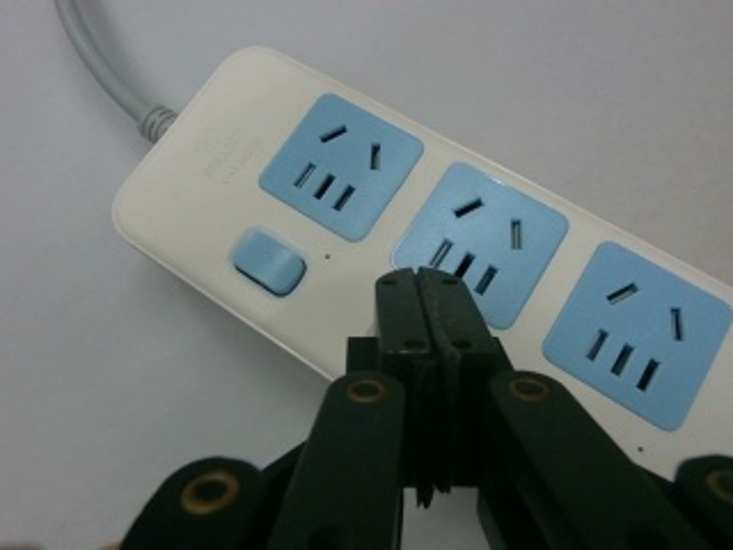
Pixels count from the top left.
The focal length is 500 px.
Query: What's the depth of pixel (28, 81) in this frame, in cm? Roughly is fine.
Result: That's 19cm.
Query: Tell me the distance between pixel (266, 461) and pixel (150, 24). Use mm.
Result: About 167mm.
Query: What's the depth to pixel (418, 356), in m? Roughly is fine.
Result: Roughly 0.08m from the viewpoint.
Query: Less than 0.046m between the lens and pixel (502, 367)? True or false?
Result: False
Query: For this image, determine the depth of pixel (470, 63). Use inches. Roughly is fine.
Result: It's roughly 7in from the lens.
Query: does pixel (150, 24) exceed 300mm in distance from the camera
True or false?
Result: False
